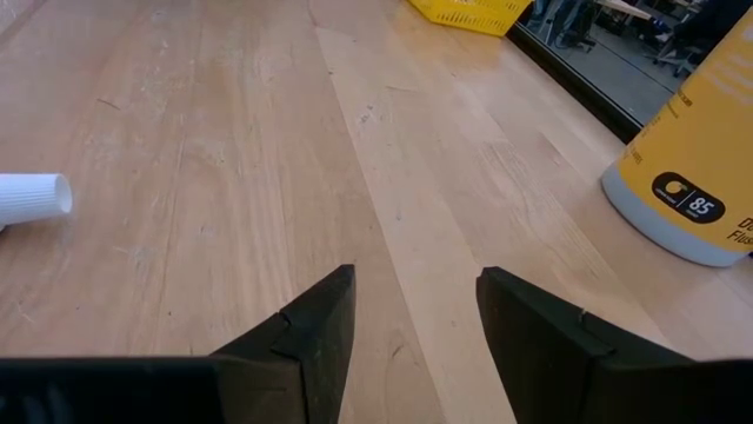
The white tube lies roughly 13.2 cm from the fingertips.
